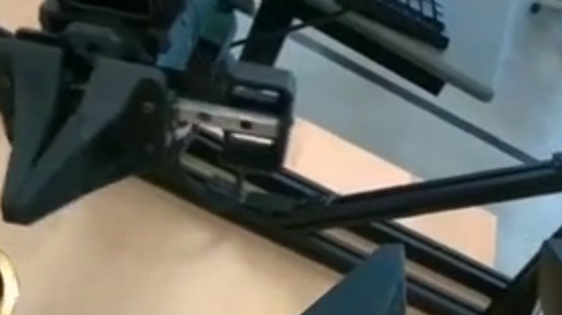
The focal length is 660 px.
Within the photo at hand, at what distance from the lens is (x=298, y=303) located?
564 mm

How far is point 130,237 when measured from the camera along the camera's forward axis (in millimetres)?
557

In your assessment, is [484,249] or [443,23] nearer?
[484,249]

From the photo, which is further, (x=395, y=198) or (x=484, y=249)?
(x=484, y=249)

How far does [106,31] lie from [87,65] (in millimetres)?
18

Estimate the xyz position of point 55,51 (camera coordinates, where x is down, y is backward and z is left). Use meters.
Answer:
(-0.046, -0.306, 0.095)

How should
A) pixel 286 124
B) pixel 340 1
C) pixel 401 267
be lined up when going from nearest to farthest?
1. pixel 401 267
2. pixel 286 124
3. pixel 340 1

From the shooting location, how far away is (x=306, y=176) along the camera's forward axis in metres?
0.68

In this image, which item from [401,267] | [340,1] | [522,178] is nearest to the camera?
[401,267]

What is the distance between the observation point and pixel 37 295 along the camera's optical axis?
49.7 centimetres

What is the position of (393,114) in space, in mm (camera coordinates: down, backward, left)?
(-167, -2486, -434)

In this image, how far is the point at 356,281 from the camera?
0.291ft

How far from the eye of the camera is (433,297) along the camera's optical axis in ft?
1.96

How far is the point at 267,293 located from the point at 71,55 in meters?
0.30

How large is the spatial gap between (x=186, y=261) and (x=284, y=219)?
0.09 meters

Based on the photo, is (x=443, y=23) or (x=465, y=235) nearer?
(x=465, y=235)

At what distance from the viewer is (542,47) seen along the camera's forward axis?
3.50 metres

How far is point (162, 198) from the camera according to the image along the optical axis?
0.60 m

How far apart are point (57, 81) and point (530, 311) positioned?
43.0 cm

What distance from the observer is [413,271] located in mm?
624

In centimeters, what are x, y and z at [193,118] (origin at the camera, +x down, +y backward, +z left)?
(-1.9, -32.5, 4.0)

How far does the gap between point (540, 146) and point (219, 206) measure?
7.935 ft

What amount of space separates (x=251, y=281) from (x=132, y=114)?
0.29 m
